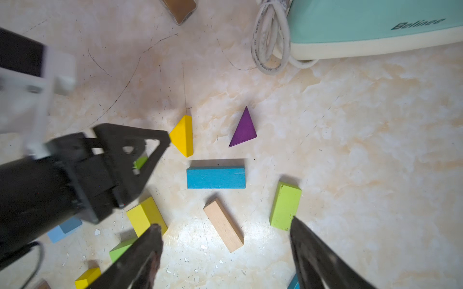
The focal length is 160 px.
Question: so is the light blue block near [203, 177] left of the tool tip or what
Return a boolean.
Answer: true

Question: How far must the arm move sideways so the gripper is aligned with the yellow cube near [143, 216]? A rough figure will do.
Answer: 128 millimeters to the left

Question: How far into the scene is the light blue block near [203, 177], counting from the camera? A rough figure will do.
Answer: 247 millimeters

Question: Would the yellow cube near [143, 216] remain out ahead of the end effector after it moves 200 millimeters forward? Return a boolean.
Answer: false

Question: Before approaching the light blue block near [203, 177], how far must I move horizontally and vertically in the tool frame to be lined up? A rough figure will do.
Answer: 37 millimeters to the left / 70 millimeters down

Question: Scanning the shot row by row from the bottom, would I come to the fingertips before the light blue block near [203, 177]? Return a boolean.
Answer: true

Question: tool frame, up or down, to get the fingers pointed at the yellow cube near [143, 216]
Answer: down

